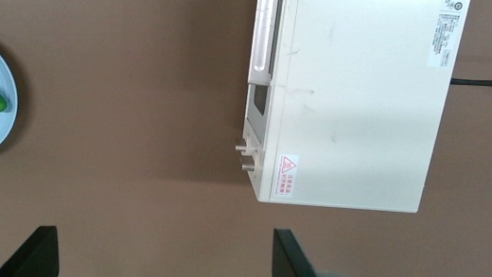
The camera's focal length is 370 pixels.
Question: If this picture were rotated 90 degrees counterclockwise, which of the red triangular warning sticker located at x=288, y=164 or the silver bar handle located at x=267, y=26 would be further left?
(a) the red triangular warning sticker
(b) the silver bar handle
Answer: b

Question: If the wrist camera were remounted upside down, on which side of the red triangular warning sticker located at x=288, y=164 would the gripper show up in its photos, left or right?
(a) left
(b) right
Answer: b

